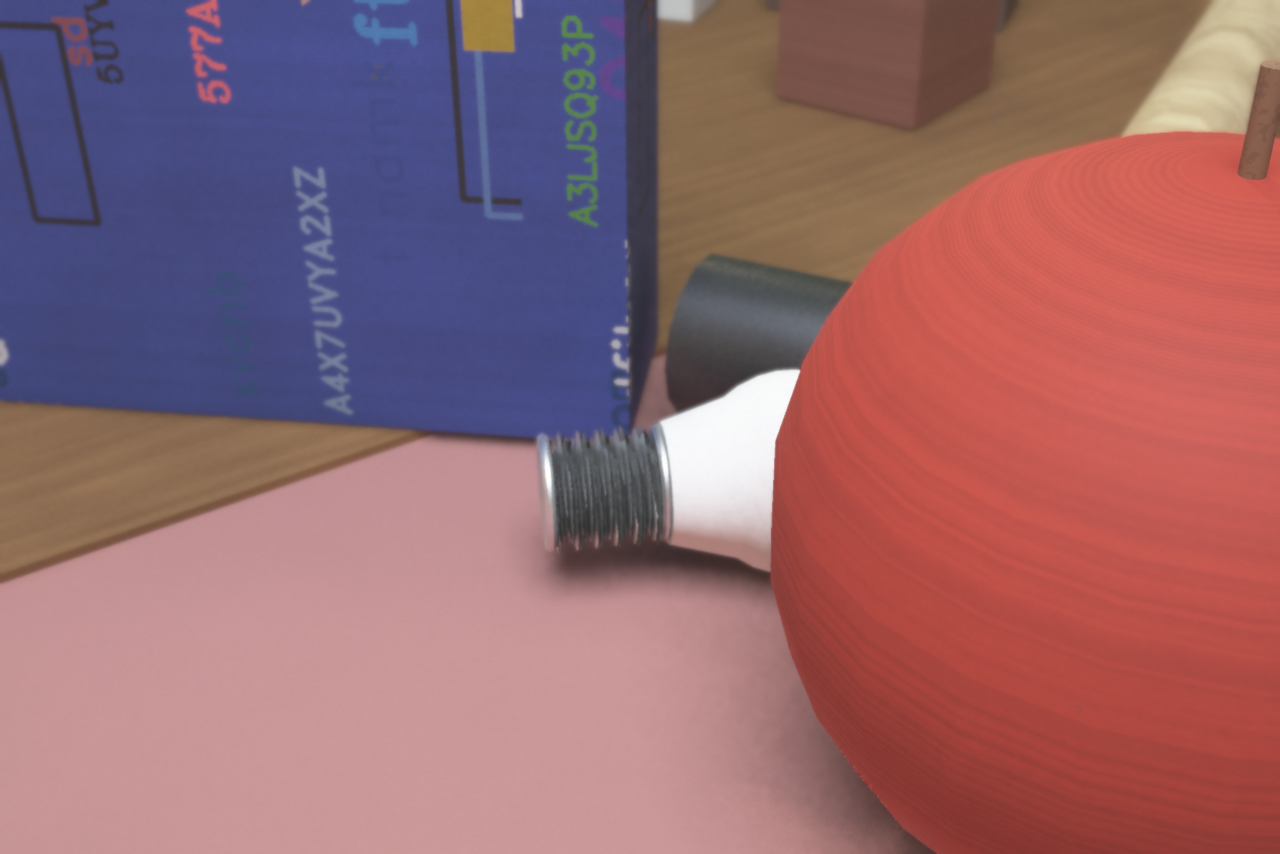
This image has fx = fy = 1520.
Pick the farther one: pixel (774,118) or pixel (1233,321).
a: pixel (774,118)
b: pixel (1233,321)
a
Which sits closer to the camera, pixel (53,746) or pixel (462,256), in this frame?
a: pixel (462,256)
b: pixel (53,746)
b
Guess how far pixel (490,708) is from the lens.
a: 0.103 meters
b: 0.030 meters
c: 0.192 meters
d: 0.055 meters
c
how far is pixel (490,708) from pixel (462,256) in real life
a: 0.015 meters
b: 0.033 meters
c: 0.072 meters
c
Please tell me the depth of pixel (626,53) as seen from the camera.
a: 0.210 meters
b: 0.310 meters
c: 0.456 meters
a
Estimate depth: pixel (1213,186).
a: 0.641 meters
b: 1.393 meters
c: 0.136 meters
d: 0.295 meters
c
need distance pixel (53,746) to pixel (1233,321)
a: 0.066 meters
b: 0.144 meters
b
